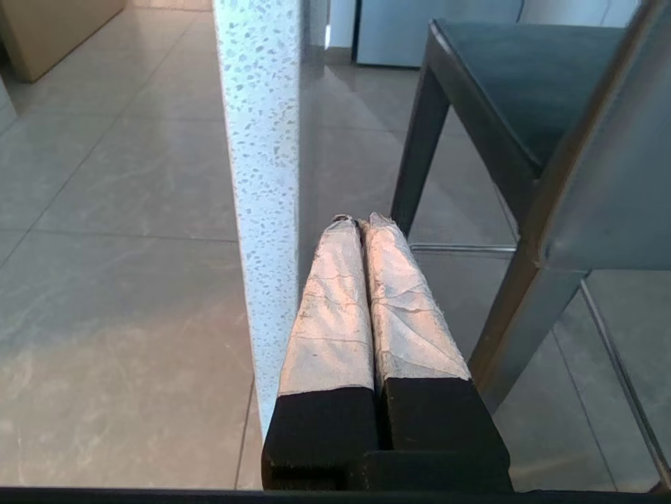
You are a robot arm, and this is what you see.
Which is closest to the camera between the spot at pixel (436,217) and the spot at pixel (351,119)?
Answer:
the spot at pixel (436,217)
Guess how far the spot at pixel (187,182) is from the lens. Give it in cm.
Answer:
about 122.4 centimeters
How far does the spot at pixel (243,356) lie from the point of view of this shot, in cm?
Answer:
about 83.4 centimeters
Looking at this photo, would you say the spot at pixel (351,39) is nearer to the camera than the spot at pixel (523,478)?
Answer:
no
